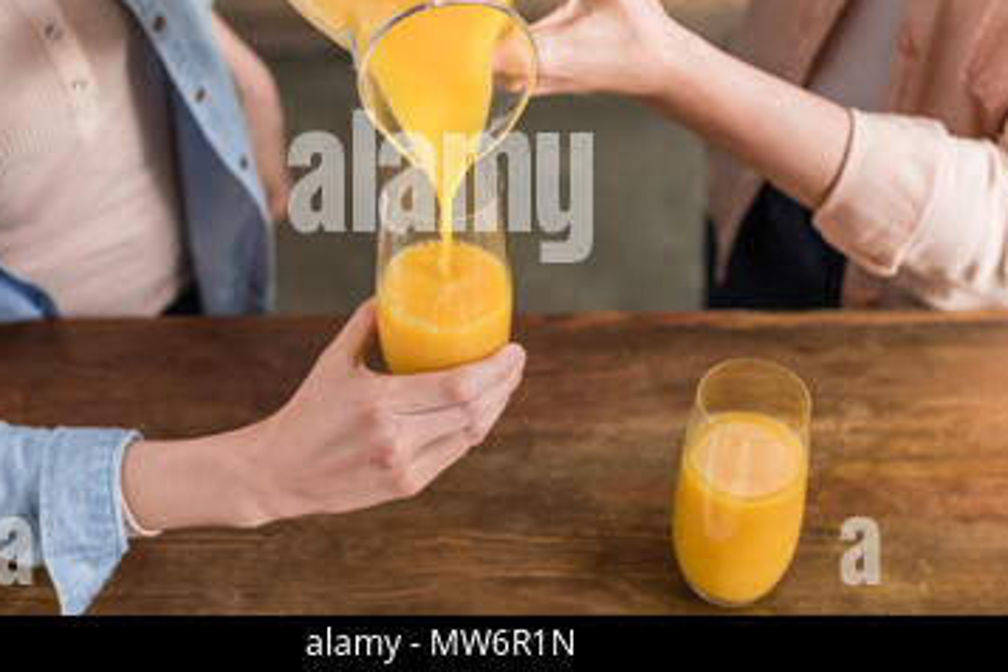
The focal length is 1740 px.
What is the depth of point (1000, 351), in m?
1.019
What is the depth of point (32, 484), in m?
0.920
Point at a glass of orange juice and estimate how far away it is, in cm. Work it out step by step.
Position in the image: (741, 481)
Endpoints: (724, 605), (758, 360)
Apparent size = sqrt((758 - 724)^2 + (605 - 360)^2) = 247 px
Physical size ≈ 13.0 cm
Depth = focal length * physical size / apparent size = 1740 * 13.0 / 247 = 91.6 cm
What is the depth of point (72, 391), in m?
1.012
